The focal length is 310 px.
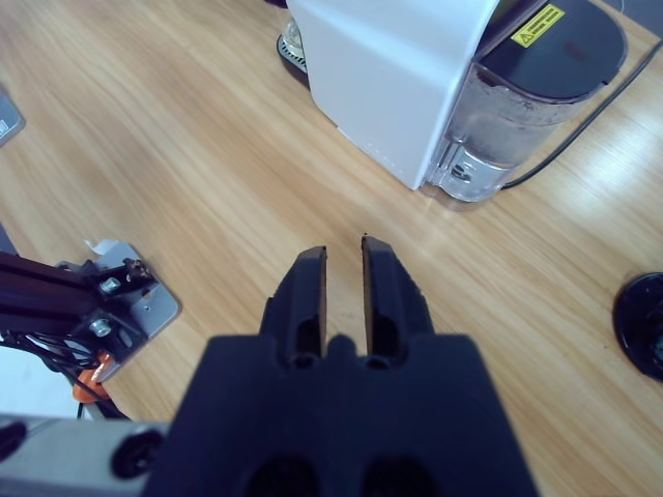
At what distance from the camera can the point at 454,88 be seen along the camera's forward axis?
0.212m

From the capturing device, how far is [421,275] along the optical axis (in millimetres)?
325

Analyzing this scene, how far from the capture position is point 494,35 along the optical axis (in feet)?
0.631

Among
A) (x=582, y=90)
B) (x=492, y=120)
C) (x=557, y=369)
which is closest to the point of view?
(x=582, y=90)

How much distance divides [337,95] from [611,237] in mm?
332

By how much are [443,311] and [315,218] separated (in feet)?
0.558

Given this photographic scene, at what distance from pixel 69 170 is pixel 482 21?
1.544 ft

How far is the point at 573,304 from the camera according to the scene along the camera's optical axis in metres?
0.310

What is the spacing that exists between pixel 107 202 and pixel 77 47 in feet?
0.930

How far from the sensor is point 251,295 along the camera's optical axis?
32.8 centimetres

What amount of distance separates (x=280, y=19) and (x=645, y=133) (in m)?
0.499

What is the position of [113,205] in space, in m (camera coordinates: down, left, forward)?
(-0.068, 0.270, 0.364)

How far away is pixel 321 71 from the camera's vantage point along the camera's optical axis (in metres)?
0.320

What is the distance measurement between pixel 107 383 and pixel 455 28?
425 millimetres

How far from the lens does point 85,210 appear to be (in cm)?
36.4

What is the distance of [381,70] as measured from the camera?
9.85 inches

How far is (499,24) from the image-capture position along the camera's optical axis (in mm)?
194

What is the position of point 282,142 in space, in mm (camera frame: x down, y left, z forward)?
(-148, 71, 377)

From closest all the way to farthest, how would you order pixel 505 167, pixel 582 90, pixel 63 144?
pixel 582 90 → pixel 505 167 → pixel 63 144

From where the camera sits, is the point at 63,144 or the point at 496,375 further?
the point at 63,144

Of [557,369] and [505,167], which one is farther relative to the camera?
[557,369]

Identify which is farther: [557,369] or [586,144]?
[586,144]

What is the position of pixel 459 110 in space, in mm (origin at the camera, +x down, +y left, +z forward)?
(-113, -88, 227)
